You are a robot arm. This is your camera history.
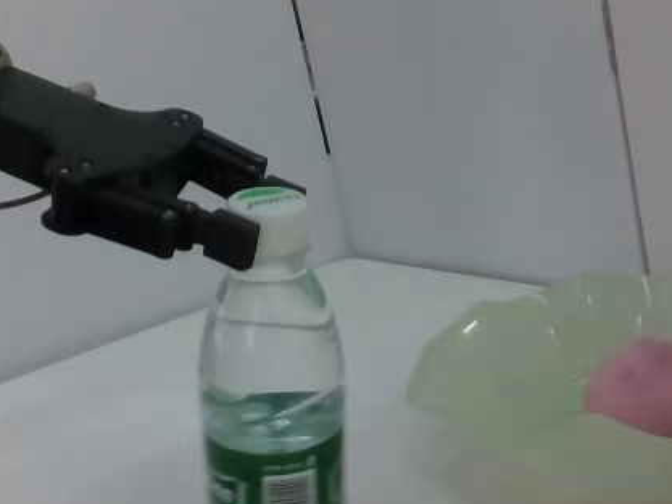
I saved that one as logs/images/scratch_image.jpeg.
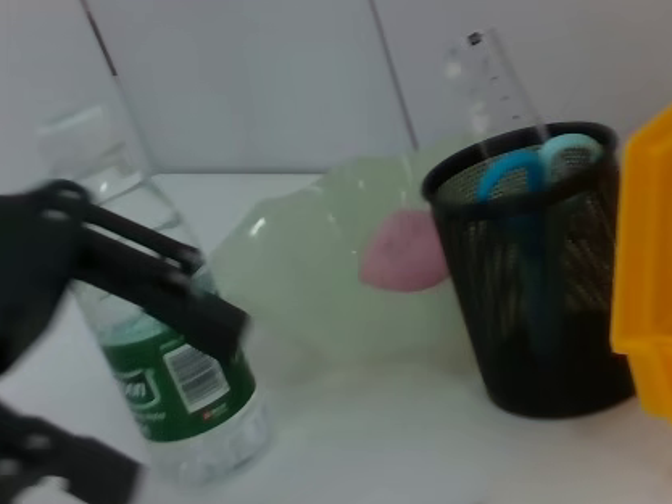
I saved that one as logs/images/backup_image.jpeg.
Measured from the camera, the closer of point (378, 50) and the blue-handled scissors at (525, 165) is the blue-handled scissors at (525, 165).
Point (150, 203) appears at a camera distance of 42.7 centimeters.
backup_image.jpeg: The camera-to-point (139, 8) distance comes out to 92.5 centimeters.
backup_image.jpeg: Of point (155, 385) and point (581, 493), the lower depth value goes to point (581, 493).
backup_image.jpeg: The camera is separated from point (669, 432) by 38.0 centimeters.
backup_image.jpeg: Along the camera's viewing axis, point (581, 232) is 37.8 centimeters out.
